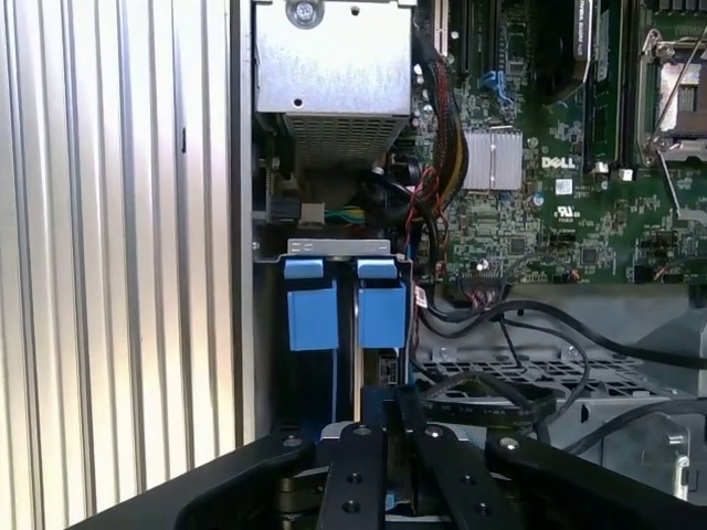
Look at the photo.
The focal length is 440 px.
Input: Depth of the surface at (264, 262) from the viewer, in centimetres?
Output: It's roughly 19 centimetres from the lens.
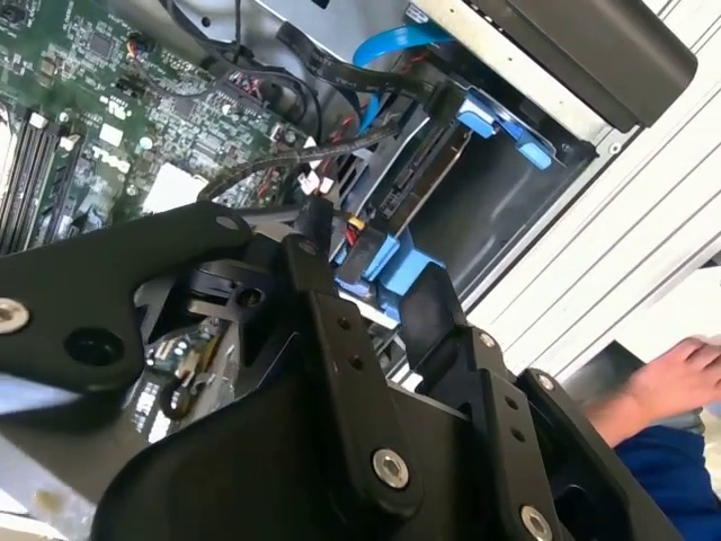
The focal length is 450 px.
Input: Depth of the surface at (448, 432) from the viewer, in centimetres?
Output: It's roughly 9 centimetres from the lens.
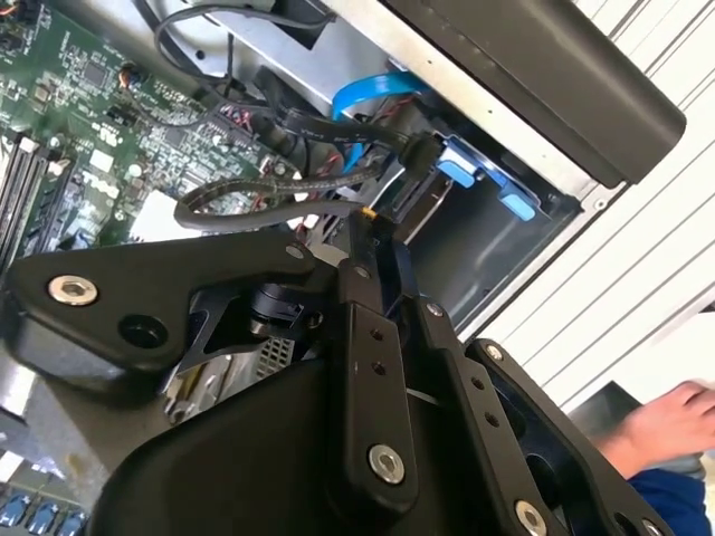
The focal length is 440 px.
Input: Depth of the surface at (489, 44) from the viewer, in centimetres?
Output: It's roughly 15 centimetres from the lens.
